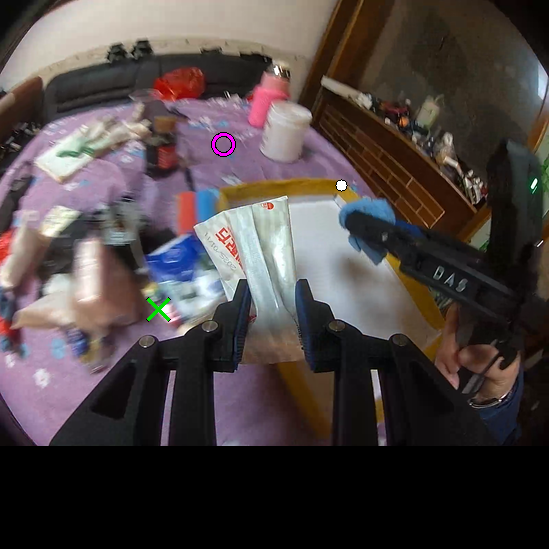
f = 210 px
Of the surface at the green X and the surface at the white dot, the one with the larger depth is the surface at the white dot.
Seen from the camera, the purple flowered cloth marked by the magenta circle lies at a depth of 15.9 inches.
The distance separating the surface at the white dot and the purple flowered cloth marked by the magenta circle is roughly 9.8 inches.
